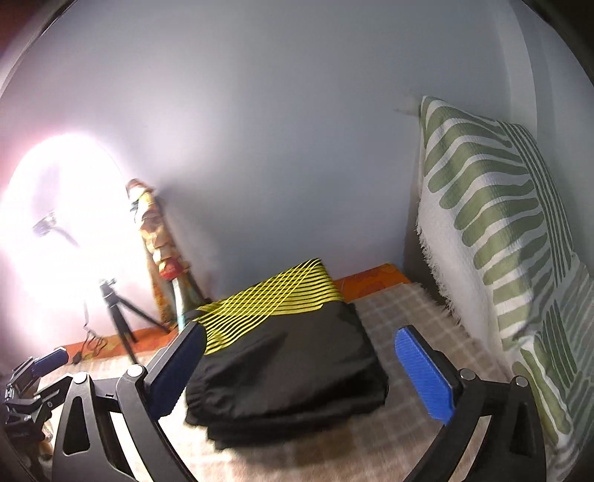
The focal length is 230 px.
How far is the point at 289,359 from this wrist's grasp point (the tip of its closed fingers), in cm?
17.8

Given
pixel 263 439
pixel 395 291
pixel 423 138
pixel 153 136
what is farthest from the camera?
pixel 395 291

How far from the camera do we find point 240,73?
0.279 metres

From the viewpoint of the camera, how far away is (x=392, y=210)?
0.471 m

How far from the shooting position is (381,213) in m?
0.471

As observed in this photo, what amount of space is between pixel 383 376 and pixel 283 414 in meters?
0.128

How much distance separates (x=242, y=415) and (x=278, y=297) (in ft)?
0.651

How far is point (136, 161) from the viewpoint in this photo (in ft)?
1.022

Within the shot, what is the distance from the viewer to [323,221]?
457mm

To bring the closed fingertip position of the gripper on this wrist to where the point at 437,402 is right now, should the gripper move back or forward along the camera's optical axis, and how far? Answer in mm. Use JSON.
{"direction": "back", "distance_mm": 72}

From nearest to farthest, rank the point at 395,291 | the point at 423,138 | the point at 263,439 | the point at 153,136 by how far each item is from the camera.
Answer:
the point at 263,439 → the point at 153,136 → the point at 423,138 → the point at 395,291

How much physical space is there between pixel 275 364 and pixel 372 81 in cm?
49.8

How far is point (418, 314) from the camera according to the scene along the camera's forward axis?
428mm

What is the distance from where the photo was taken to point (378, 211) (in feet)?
1.534

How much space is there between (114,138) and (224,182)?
0.234m

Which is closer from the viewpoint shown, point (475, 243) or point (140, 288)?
point (475, 243)

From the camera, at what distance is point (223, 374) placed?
26.4 centimetres

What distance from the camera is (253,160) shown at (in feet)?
1.206

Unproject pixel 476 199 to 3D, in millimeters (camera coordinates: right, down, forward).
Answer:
(338, -99, 310)

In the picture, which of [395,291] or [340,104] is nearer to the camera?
[340,104]

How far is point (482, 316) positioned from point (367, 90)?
48.5cm

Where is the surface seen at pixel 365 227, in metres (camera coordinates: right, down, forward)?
(0.162, -0.057, 0.485)

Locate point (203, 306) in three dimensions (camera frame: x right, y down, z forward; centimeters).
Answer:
(-15.7, 9.5, 38.3)

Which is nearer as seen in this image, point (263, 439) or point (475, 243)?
point (263, 439)

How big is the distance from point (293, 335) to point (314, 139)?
32.3cm

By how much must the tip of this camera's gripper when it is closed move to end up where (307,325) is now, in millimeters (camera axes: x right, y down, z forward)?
(22, 65, 185)

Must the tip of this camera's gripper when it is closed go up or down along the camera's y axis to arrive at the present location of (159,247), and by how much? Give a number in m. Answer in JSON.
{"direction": "up", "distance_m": 0.046}
